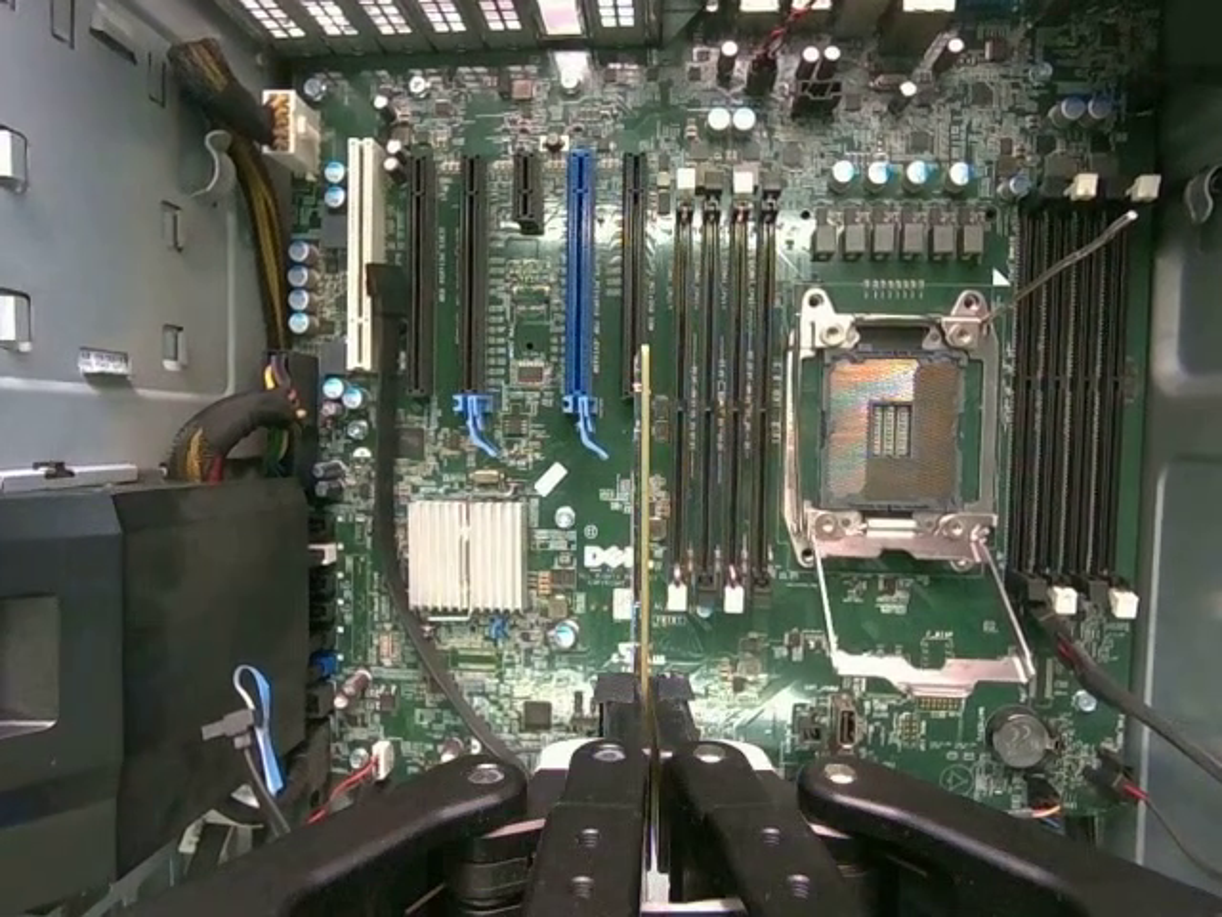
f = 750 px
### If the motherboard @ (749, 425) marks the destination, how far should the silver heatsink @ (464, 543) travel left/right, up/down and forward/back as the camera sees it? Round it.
Right by 4 in / up by 2 in / back by 0 in

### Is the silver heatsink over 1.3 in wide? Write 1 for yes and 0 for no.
1

